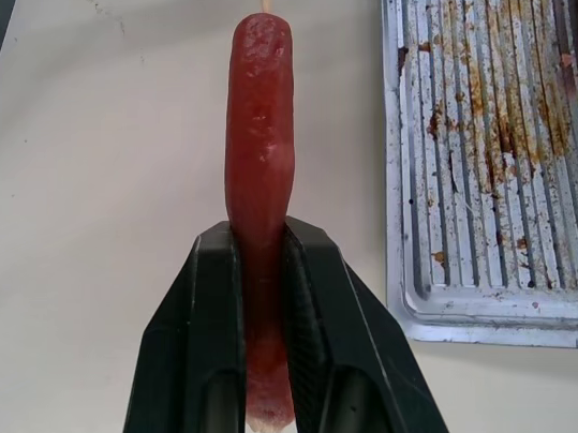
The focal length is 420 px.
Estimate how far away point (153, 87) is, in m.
0.20
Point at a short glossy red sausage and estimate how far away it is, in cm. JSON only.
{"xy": [260, 144], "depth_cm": 8.3}
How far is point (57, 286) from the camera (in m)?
0.17
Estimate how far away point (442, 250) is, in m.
0.18
